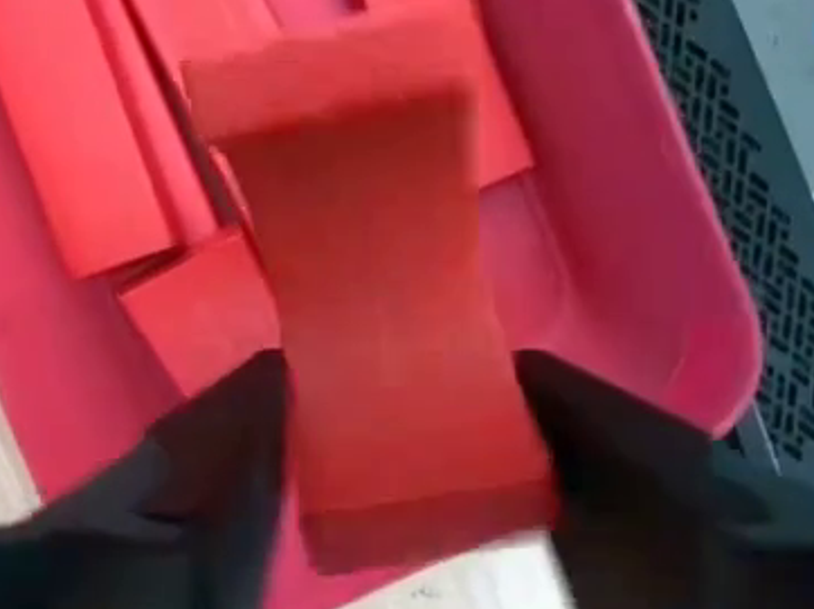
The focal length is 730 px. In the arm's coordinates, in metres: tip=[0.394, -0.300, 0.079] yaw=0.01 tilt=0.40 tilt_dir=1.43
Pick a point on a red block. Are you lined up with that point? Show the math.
Red block: pixel (421, 468)
Going straight down, the gripper lands at: (406, 380)
Error right in the image ~ -0.002 m
Error up in the image ~ -0.007 m
Image right, in the arm's axes = (cos(yaw), sin(yaw)) = (cos(0.01), sin(0.01)) = (1.000, 0.010)
Image up, in the arm's axes = (-sin(yaw), cos(yaw)) = (-0.010, 1.000)
Move = error right * image right + error up * image up = -0.002 * (1.000, 0.010) + (-0.007) * (-0.010, 1.000) = (-0.002, -0.007) m
New position = tip + move = (0.394, -0.300) + (-0.002, -0.007) = (0.392, -0.307) m
Length of the move = sqrt((-0.002)**2 + (-0.007)**2) = 0.007 m
Lined up (within 0.02 m)? 0.007 < 0.02, so yes
